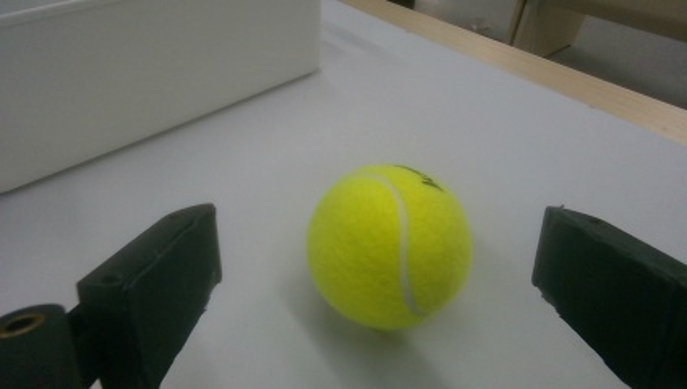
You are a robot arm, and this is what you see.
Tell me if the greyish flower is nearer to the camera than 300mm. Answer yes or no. I can't find the greyish flower in this picture.
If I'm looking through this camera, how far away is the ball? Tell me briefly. 117mm from the camera.
